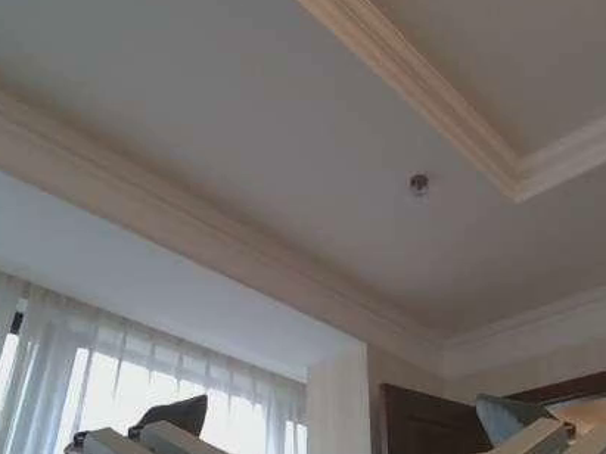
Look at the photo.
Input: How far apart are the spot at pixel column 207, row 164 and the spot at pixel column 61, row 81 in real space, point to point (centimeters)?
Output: 54.7 centimeters
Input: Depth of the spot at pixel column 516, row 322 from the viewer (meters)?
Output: 3.048 meters
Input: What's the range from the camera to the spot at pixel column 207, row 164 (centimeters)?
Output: 214.6 centimeters
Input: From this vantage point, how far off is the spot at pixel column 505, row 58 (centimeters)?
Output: 186.9 centimeters
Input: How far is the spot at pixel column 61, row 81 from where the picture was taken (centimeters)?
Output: 185.0 centimeters
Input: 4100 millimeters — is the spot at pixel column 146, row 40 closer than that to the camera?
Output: Yes
